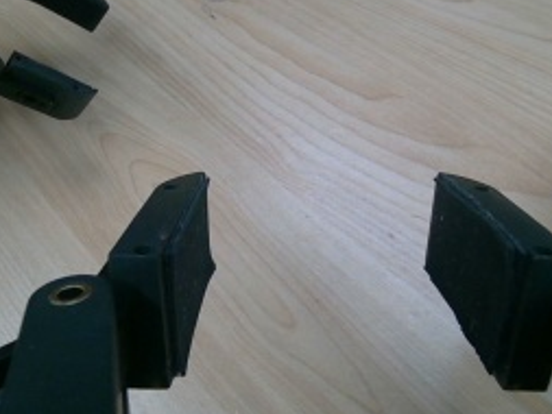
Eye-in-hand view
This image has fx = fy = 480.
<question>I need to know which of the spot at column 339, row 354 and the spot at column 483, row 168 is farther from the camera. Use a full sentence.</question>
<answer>Checking the spot at column 339, row 354 against the spot at column 483, row 168, the farther from the camera turns out to be the spot at column 483, row 168.</answer>
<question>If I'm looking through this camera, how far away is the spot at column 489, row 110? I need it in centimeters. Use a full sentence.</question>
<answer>Relative to the camera, the spot at column 489, row 110 sits at a depth of 24.8 cm.</answer>
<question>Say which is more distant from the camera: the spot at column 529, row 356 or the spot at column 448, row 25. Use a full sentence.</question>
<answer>When the spot at column 529, row 356 and the spot at column 448, row 25 are compared by camera distance, the farther is the spot at column 448, row 25.</answer>
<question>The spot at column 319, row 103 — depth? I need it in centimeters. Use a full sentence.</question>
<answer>From where the picture was taken, the spot at column 319, row 103 is about 26.2 cm away.</answer>
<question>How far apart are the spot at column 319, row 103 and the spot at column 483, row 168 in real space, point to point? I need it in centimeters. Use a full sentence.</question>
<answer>The direct distance between the spot at column 319, row 103 and the spot at column 483, row 168 works out to 9.2 cm.</answer>
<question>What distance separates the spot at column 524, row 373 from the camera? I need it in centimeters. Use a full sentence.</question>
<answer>From where the picture was taken, the spot at column 524, row 373 is about 7.7 cm away.</answer>
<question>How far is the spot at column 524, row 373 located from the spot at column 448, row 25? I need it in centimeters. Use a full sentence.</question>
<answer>From the spot at column 524, row 373 to the spot at column 448, row 25 it is 25.6 cm.</answer>
